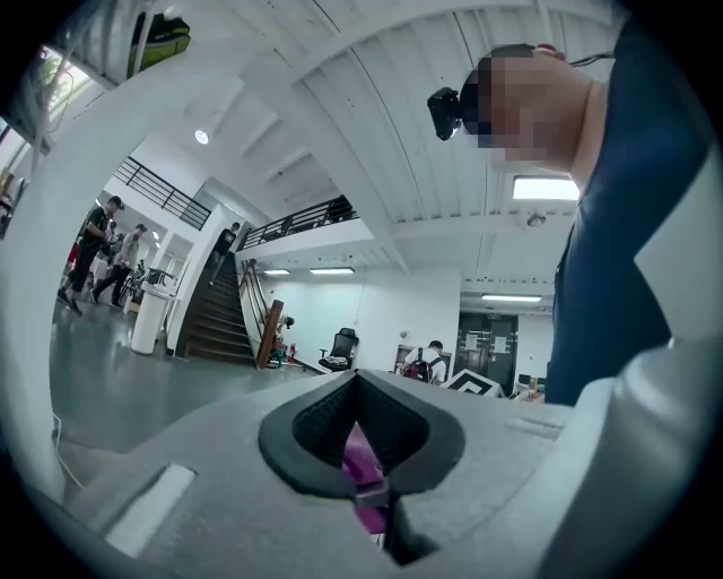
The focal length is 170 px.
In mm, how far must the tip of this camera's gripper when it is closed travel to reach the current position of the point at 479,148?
1921

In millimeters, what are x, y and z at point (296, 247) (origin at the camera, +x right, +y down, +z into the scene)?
(-1355, -873, 3346)

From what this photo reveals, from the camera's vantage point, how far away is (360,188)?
1699mm

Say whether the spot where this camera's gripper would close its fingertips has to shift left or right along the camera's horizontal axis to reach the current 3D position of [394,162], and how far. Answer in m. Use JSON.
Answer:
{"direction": "right", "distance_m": 0.322}

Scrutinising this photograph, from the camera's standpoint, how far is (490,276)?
9.898ft

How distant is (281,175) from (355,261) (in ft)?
15.411

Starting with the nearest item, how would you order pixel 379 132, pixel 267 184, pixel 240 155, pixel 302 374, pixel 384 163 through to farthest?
pixel 379 132
pixel 384 163
pixel 302 374
pixel 240 155
pixel 267 184

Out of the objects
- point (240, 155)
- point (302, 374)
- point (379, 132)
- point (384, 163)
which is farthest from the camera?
point (240, 155)

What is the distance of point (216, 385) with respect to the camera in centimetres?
148.8

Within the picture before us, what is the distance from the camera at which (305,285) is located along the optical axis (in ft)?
15.370

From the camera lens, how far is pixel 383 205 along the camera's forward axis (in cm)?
206.1

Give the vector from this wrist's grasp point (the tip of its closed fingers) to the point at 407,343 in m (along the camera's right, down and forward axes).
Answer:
(0.803, 0.918, 2.820)

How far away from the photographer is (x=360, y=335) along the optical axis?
340.7cm

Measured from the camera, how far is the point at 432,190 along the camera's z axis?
5.512 ft

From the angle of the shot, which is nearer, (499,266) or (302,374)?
(499,266)

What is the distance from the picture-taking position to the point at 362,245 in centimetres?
267.9

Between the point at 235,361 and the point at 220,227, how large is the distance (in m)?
2.172

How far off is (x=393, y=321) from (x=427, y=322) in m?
0.636

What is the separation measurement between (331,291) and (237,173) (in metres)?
5.783

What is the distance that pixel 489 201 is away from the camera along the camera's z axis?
1558 millimetres

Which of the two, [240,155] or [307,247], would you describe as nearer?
[307,247]

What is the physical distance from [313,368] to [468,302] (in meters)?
4.322

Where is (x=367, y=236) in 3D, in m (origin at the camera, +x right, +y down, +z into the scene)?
(0.084, -0.775, 2.458)

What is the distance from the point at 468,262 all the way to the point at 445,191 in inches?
65.14

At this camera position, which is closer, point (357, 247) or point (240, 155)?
point (357, 247)

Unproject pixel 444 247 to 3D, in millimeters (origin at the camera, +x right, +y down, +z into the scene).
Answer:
(1347, -689, 2587)

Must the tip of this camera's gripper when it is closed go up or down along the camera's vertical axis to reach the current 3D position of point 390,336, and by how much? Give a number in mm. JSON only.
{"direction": "down", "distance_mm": 835}
